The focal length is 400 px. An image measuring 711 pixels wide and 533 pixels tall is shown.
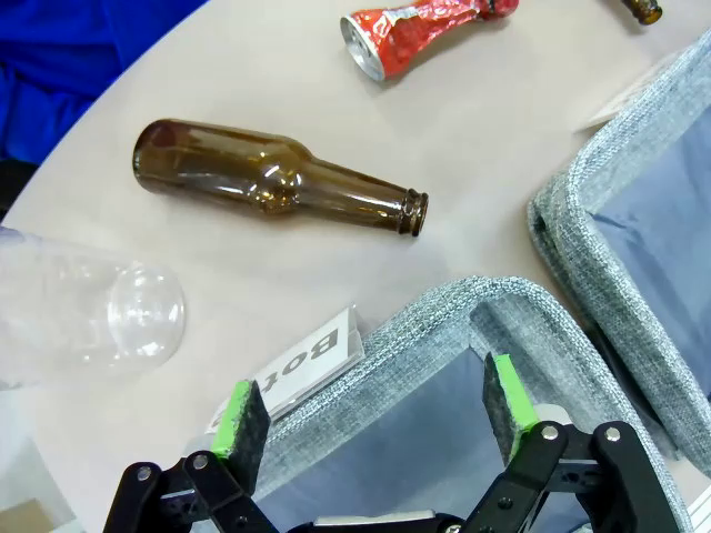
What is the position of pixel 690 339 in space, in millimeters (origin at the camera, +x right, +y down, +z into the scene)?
(232, 46, 208)

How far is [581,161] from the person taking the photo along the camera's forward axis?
0.156 m

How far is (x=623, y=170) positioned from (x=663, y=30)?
0.593ft

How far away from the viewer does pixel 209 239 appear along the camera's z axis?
271mm

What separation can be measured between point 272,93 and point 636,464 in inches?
11.76

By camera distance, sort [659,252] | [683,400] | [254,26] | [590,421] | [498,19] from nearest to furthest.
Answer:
[683,400] → [590,421] → [659,252] → [498,19] → [254,26]

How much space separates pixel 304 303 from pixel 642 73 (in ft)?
1.041

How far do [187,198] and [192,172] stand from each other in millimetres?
48

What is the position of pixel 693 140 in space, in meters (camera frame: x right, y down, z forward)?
(0.258, -0.101, 0.217)

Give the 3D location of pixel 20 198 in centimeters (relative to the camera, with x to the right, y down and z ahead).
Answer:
(-35.1, -7.8, 31.1)

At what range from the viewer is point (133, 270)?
27.9 centimetres

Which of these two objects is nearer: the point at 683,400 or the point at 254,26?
the point at 683,400

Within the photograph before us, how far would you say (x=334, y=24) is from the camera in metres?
0.273

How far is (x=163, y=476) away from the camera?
3.51 inches

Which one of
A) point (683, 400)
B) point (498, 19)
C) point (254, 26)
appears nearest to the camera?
point (683, 400)

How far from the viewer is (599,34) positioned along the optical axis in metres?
0.242

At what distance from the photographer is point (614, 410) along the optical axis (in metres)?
0.152

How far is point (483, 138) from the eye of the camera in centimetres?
25.0

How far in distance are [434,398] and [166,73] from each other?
0.331 metres

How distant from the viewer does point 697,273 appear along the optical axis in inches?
8.32

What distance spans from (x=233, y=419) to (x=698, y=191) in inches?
12.73

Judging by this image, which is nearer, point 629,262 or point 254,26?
point 629,262
